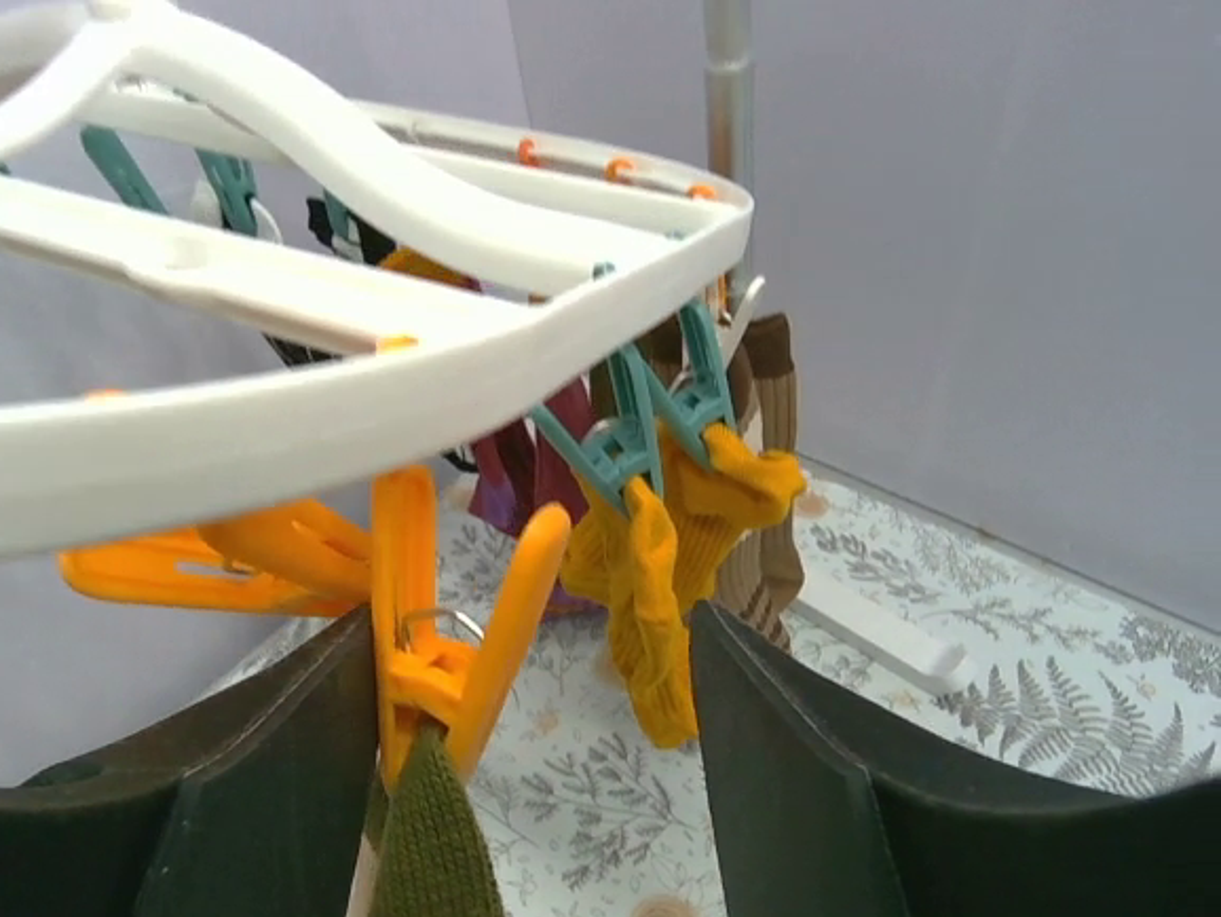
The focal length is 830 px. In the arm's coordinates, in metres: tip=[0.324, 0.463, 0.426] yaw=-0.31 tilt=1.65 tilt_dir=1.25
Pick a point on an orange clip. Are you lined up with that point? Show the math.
Orange clip: at (448, 681)
Spot straight below the gripper: below the picture
Offset right in the picture ≈ -0.013 m
Offset up in the picture ≈ -0.015 m (measured in the arm's xy plane; from this camera angle, the point appears above the landing spot)
Picture right, in the arm's axes = (cos(yaw), sin(yaw)) = (cos(-0.31), sin(-0.31)) = (0.952, -0.305)
Picture up, in the arm's axes = (-sin(yaw), cos(yaw)) = (0.305, 0.952)
Move = offset right · picture right + offset up · picture up = -0.013 · (0.952, -0.305) + (-0.015) · (0.305, 0.952) = (-0.017, -0.010) m
New position = tip + move = (0.324, 0.463) + (-0.017, -0.010) = (0.307, 0.453) m
Distance to move = √((-0.017)² + (-0.010)²) = 0.01972 m
Lined up (within 0.02 m)? 0.01972 < 0.02, so yes
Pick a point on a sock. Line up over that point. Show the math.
Sock: at (763, 571)
Spot straight below the gripper: below the picture
Offset right in the picture ≈ 0.077 m
Offset up in the picture ≈ 0.215 m
Picture right, in the arm's axes = (cos(yaw), sin(yaw)) = (cos(-0.31), sin(-0.31)) = (0.952, -0.305)
Picture up, in the arm's axes = (-sin(yaw), cos(yaw)) = (0.305, 0.952)
Move = offset right · picture right + offset up · picture up = 0.077 · (0.952, -0.305) + 0.215 · (0.305, 0.952) = (0.139, 0.181) m
New position = tip + move = (0.324, 0.463) + (0.139, 0.181) = (0.463, 0.644) m
Distance to move = √(0.139² + 0.181²) = 0.228 m
Lined up to begin with (within 0.02 m)? 0.228 ≥ 0.02, so no
